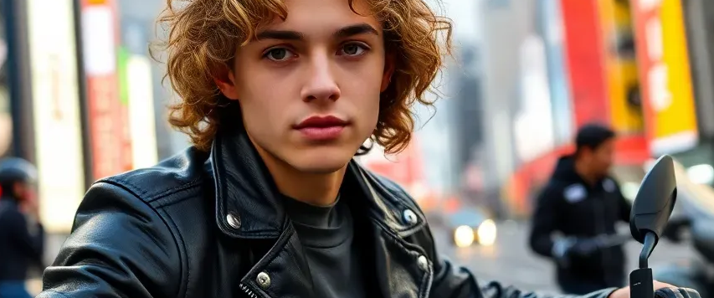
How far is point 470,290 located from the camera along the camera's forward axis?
2096 millimetres

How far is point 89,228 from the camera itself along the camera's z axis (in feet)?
4.85

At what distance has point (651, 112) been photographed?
47008 mm

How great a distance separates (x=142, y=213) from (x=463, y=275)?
33.7 inches

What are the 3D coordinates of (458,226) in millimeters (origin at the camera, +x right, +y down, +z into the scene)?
(3022, 2325, 29057)

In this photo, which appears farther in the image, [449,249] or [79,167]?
[79,167]

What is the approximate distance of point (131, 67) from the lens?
5594 centimetres

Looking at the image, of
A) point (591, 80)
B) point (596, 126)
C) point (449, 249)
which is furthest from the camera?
point (591, 80)

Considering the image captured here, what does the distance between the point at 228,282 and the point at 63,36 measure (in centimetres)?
4189

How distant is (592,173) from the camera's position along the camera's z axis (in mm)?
5691

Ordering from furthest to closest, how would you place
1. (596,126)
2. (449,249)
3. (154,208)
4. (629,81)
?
(629,81)
(449,249)
(596,126)
(154,208)

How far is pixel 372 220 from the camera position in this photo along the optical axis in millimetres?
1868

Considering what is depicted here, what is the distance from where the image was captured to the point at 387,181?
7.06ft

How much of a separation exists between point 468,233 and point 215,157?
89.4 feet

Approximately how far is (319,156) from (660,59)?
1800 inches

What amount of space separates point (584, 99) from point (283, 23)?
66920mm

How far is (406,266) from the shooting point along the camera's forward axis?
186 centimetres

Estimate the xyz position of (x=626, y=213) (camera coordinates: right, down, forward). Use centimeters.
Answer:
(158, 38, 577)

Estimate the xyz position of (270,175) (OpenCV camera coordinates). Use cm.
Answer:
(-15, 5, 172)

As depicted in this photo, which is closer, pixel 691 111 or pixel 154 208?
pixel 154 208

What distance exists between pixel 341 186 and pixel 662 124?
46014 millimetres

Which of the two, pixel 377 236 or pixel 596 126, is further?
pixel 596 126

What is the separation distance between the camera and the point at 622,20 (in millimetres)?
51835
